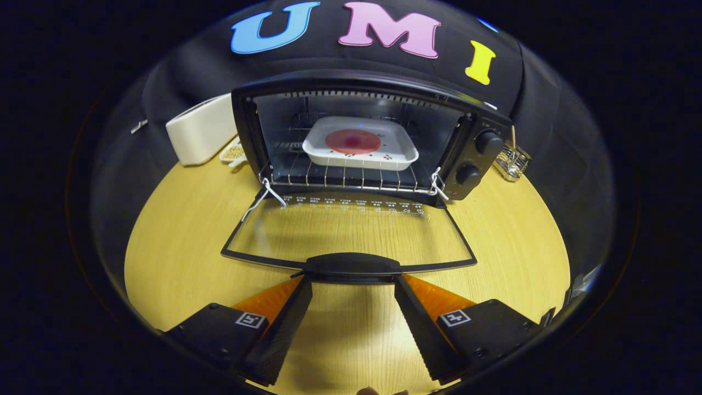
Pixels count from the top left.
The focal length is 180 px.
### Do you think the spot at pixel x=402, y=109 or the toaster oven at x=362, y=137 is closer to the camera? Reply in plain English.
Weighing the spot at pixel x=402, y=109 against the toaster oven at x=362, y=137 for camera distance, the nearer is the toaster oven at x=362, y=137.

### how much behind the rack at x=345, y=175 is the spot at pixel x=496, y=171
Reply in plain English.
Measured from the camera, the spot at pixel x=496, y=171 sits behind the rack at x=345, y=175 by 16.0 centimetres.

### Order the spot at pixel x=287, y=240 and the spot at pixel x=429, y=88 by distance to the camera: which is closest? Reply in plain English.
Between the spot at pixel x=287, y=240 and the spot at pixel x=429, y=88, the lens is nearest to the spot at pixel x=429, y=88.

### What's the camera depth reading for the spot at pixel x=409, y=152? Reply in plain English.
Seen from the camera, the spot at pixel x=409, y=152 lies at a depth of 21.7 centimetres.

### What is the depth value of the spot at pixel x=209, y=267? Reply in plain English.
From the viewpoint of this photo, the spot at pixel x=209, y=267 is 16.9 centimetres away.

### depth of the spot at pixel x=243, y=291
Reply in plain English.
The distance from the camera to the spot at pixel x=243, y=291 is 16.0 centimetres.

